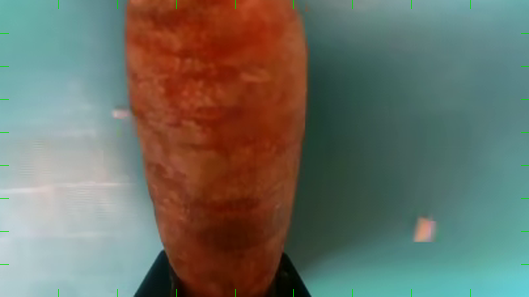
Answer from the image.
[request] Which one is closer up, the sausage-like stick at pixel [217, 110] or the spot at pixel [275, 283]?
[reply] the sausage-like stick at pixel [217, 110]
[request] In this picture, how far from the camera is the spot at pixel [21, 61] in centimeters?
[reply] ~7.5 centimetres
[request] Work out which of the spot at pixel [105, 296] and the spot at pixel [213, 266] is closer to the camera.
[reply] the spot at pixel [213, 266]
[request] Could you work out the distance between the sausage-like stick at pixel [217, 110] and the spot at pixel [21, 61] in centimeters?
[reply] ~4.4 centimetres
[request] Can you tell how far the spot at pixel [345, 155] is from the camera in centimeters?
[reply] ~9.0 centimetres
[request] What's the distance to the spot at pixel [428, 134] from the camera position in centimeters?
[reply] ~9.0 centimetres
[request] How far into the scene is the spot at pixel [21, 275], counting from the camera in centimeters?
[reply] ~9.9 centimetres
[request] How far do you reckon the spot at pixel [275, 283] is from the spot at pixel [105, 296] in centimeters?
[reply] ~5.0 centimetres
